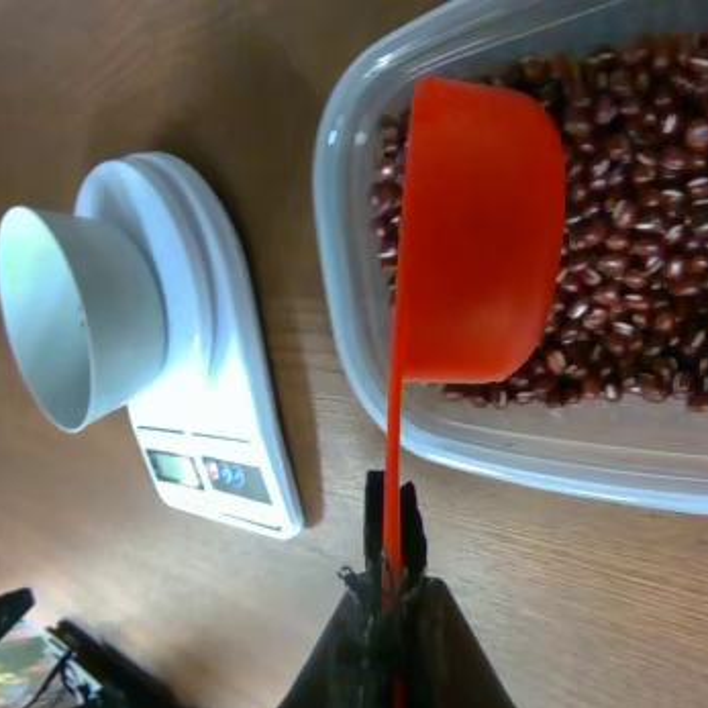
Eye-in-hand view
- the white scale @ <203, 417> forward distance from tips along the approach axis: 26 centimetres
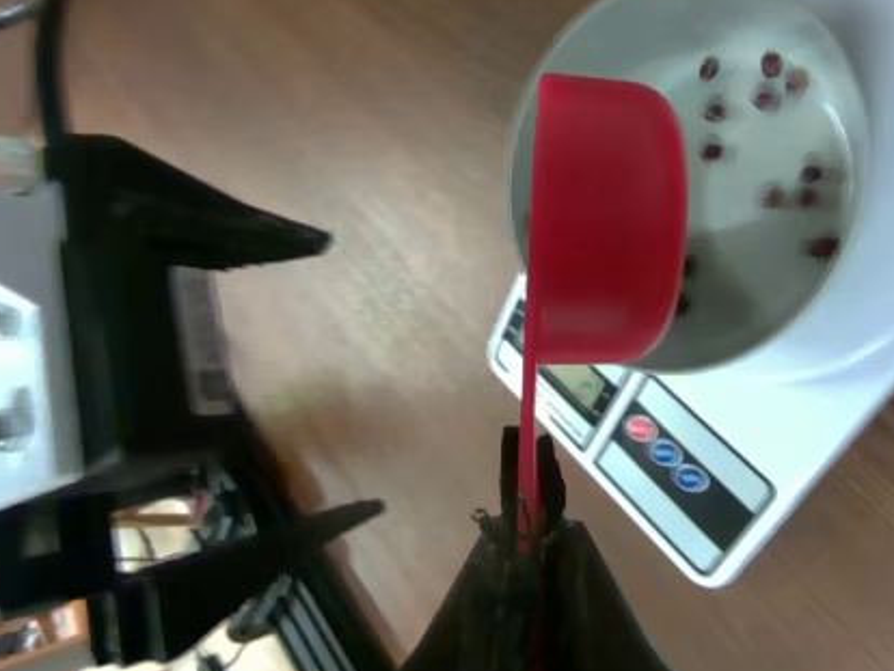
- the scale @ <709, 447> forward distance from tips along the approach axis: 15 centimetres
